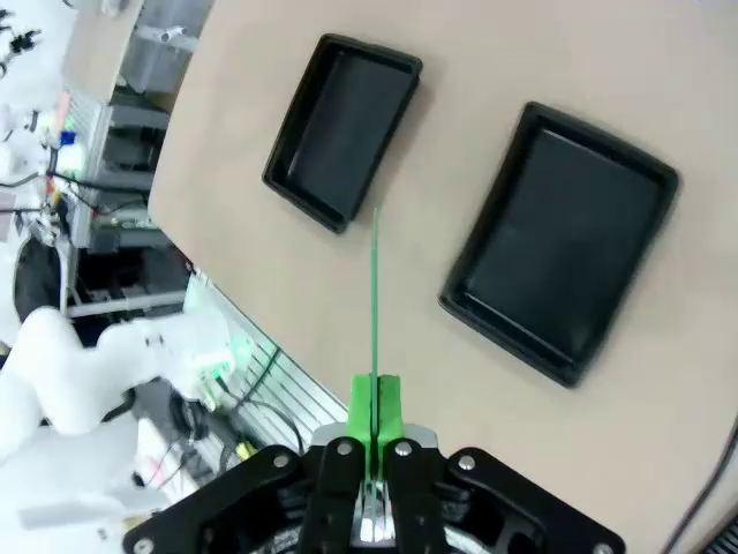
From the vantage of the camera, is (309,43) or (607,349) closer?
(607,349)

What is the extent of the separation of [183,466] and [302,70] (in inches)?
38.03

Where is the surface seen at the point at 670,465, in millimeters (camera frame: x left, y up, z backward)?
(-262, -154, -265)

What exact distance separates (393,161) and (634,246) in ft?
0.79

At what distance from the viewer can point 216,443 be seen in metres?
0.88

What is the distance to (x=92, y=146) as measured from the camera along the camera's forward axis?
1.28 meters

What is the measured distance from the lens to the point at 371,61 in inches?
15.67

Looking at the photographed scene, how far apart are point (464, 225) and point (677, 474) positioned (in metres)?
0.30

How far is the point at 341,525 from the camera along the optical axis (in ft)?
0.25

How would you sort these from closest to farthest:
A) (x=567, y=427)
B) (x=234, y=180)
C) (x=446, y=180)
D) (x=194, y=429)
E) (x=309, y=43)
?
(x=567, y=427) → (x=446, y=180) → (x=309, y=43) → (x=234, y=180) → (x=194, y=429)

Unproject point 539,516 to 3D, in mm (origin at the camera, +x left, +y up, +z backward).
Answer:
(-39, -52, -79)

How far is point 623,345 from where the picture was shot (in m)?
0.29

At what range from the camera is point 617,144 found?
261 mm

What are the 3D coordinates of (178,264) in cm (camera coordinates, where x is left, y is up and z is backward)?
(111.7, 13.4, -224.5)

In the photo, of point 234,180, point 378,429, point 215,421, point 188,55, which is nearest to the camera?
point 378,429

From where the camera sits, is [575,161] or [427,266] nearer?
[575,161]

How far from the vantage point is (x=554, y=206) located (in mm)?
318

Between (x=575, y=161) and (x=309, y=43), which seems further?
(x=309, y=43)

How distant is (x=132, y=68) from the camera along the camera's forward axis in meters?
1.45

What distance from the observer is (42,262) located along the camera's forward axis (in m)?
1.34

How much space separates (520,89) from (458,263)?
0.553ft

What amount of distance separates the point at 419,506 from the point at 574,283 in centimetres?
28.6

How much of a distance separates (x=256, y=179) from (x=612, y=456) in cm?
51.2
